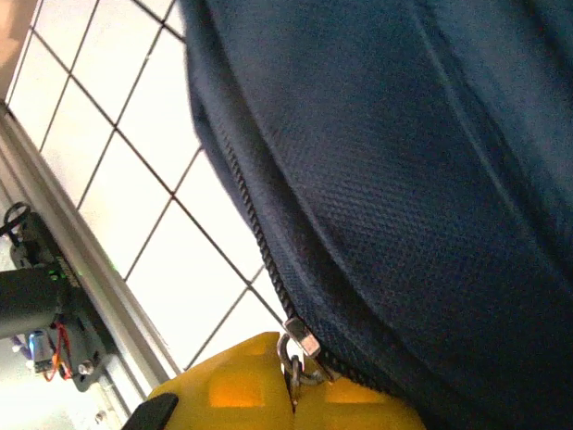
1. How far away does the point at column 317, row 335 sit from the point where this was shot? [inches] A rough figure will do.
3 in
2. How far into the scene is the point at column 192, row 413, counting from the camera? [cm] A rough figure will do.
6 cm
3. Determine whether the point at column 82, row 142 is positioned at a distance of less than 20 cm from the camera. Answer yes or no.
no
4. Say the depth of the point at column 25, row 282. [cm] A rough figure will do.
34 cm
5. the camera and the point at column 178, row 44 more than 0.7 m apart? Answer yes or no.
no
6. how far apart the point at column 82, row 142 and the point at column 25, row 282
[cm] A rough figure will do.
14 cm
